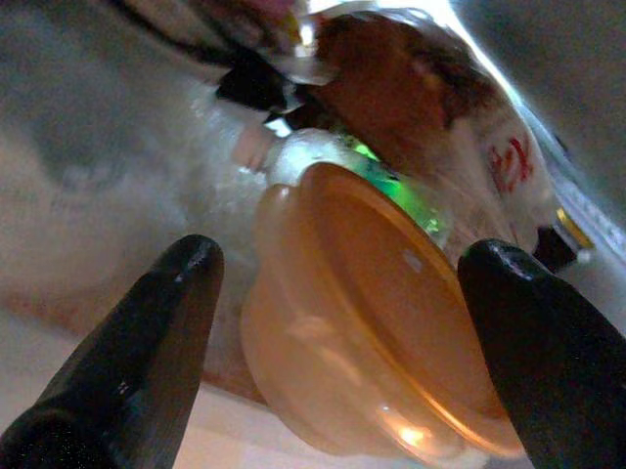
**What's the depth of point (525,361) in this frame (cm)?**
7.4 cm.

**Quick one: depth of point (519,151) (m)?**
0.315 m.

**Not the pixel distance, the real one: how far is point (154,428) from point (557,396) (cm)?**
6.6 cm.

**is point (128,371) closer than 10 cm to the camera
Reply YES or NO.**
YES.

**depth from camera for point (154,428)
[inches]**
2.4 in.

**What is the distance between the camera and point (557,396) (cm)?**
6.6 cm.

